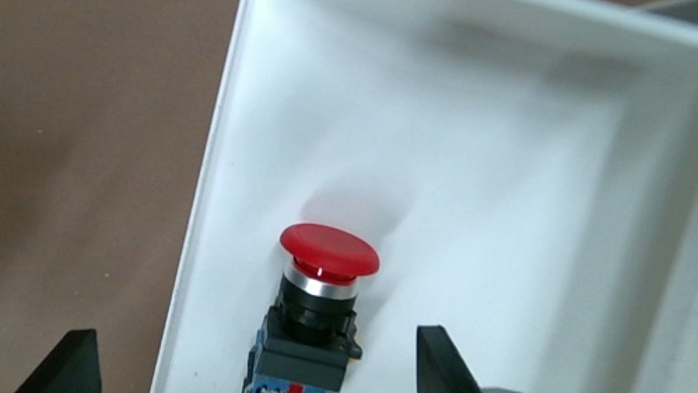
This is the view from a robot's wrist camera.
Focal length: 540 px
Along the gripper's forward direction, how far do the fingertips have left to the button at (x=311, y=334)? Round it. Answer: approx. 4 centimetres
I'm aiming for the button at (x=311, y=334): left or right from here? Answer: right
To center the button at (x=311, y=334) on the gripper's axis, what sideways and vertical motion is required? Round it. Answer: right 2 centimetres, then down 2 centimetres
